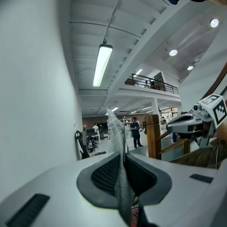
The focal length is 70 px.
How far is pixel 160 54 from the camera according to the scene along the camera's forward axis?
131.86 inches

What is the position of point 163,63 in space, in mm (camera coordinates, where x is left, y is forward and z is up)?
(-3346, 4026, 3581)

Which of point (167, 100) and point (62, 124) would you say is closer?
point (62, 124)

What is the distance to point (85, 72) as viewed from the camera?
69.11 inches

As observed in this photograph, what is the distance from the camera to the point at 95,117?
592.3cm

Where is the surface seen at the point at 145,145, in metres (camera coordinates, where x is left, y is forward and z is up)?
(-1.561, 3.320, -1.586)

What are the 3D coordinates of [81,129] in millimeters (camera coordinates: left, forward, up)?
(1225, 2759, -598)

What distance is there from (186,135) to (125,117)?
578.3 cm

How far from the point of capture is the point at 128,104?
194.29 inches

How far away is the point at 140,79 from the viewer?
12.532ft

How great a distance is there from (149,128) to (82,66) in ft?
6.18

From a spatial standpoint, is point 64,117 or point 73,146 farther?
point 73,146

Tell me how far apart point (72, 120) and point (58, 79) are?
96.1cm

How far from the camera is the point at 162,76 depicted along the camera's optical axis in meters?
4.73

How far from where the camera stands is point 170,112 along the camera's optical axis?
14.939 feet

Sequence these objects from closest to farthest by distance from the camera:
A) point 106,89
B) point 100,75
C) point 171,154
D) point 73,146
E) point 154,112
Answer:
1. point 73,146
2. point 100,75
3. point 171,154
4. point 106,89
5. point 154,112

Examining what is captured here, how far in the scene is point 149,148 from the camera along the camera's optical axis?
100.8 cm

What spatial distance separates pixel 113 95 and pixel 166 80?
5.04 metres

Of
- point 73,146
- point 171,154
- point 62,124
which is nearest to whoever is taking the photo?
point 62,124

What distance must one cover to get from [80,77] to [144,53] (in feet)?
5.55

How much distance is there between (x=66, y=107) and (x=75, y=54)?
102.6 cm

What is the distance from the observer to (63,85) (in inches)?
36.83
